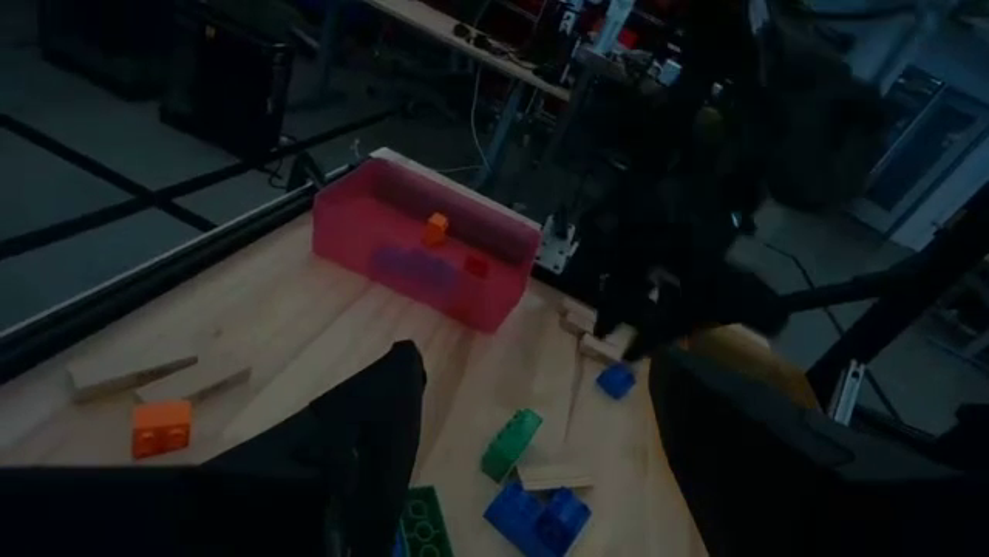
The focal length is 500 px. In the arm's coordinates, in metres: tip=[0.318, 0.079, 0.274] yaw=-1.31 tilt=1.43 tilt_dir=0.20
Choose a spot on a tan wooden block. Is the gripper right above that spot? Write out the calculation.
Tan wooden block: at (204, 379)
Going straight down, the gripper lands: below the picture
Offset right in the picture ≈ -0.151 m
Offset up in the picture ≈ 0.206 m
Picture right, in the arm's axes = (cos(yaw), sin(yaw)) = (cos(-1.31), sin(-1.31)) = (0.258, -0.966)
Picture up, in the arm's axes = (-sin(yaw), cos(yaw)) = (0.966, 0.258)
Move = offset right × picture right + offset up × picture up = -0.151 × (0.258, -0.966) + 0.206 × (0.966, 0.258) = (0.160, 0.199) m
Goal = tip + move = (0.318, 0.079) + (0.160, 0.199) = (0.478, 0.278) m
Distance to move = √(0.160² + 0.199²) = 0.255 m
Lined up (within 0.02 m)? 0.255 ≥ 0.02, so no
